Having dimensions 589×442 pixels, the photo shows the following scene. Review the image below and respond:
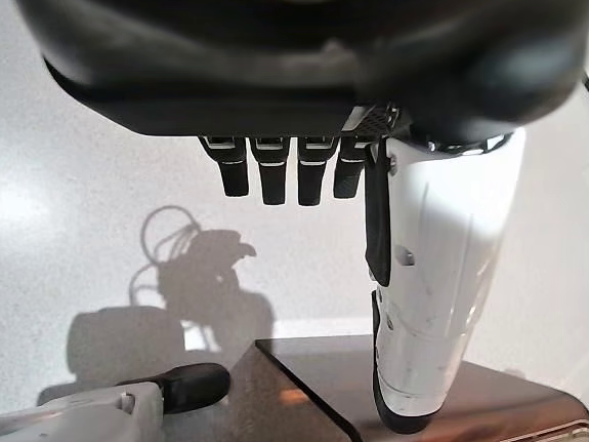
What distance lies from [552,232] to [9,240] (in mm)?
1198

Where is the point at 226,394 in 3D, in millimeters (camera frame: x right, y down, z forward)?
(-110, 282, 539)

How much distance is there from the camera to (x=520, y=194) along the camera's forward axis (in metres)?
0.894

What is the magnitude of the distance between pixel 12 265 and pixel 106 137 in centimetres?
25.1

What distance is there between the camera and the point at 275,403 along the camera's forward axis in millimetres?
561

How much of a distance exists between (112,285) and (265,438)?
13.88 inches

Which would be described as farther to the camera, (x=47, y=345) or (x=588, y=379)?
(x=588, y=379)

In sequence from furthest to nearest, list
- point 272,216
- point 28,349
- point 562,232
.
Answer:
point 562,232 > point 272,216 > point 28,349

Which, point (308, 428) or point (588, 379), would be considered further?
point (588, 379)

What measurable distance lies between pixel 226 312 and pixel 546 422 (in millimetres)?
449

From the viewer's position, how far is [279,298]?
24.18 inches

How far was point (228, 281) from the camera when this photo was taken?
594 mm

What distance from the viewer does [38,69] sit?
594 mm

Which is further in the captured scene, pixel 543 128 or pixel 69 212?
pixel 543 128

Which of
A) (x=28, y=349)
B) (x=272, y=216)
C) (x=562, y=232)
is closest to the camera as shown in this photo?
(x=28, y=349)

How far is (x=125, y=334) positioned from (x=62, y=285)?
12.2cm

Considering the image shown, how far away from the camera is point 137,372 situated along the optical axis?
1.676 feet

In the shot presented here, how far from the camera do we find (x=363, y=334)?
64.9cm

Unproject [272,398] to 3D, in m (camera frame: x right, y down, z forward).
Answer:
(-0.037, 0.302, 0.562)

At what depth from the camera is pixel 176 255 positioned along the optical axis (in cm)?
57.8

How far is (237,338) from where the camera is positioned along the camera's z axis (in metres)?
0.572

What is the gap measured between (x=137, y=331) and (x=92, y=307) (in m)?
0.078

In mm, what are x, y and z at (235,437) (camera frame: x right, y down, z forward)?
(-95, 346, 528)
